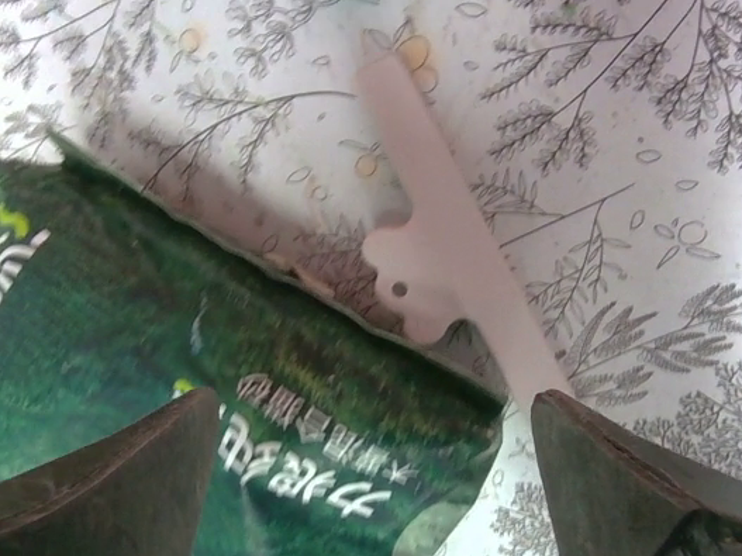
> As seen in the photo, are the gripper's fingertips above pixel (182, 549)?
yes
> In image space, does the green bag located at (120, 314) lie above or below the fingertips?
above
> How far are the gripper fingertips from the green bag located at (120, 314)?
8.8 centimeters
